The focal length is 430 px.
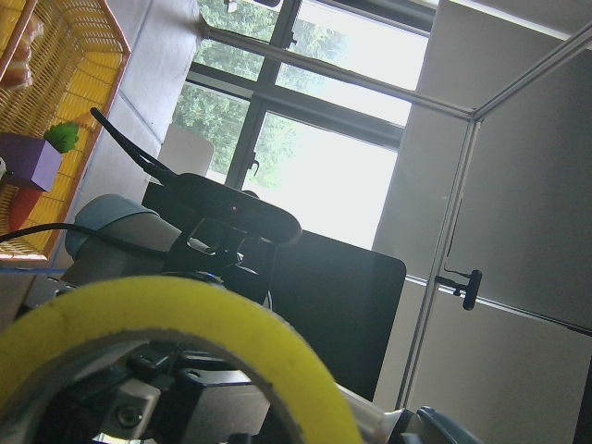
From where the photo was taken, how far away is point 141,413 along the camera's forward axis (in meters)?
0.159

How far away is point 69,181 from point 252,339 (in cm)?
71.4

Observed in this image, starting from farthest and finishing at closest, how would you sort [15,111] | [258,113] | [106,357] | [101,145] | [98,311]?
[258,113] > [101,145] > [15,111] > [106,357] > [98,311]

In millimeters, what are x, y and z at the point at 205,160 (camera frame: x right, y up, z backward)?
(-517, 365, -2453)

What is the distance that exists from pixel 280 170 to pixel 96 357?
257.0cm

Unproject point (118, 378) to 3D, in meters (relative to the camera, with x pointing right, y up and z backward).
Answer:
(-0.067, -0.058, -0.161)

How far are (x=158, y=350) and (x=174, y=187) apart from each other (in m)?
0.154

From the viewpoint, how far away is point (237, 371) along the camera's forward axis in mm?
205

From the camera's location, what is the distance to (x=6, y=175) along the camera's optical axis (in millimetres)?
575

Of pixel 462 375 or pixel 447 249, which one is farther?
pixel 462 375

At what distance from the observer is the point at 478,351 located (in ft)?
7.975

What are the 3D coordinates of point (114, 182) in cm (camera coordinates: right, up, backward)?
(-44.1, 10.1, -104.2)

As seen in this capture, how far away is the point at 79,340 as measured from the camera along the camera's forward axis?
0.387 ft

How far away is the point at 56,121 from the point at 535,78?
42.69 inches

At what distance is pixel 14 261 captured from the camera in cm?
60.7

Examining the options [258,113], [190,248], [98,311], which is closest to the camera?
[98,311]

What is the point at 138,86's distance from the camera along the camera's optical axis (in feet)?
3.299

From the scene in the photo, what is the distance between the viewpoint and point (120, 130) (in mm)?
987

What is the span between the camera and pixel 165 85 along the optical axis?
1182mm

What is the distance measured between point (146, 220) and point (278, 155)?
2305 millimetres

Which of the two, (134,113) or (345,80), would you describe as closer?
(134,113)

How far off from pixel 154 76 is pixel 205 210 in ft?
2.967

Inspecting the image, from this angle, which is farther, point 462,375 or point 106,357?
point 462,375
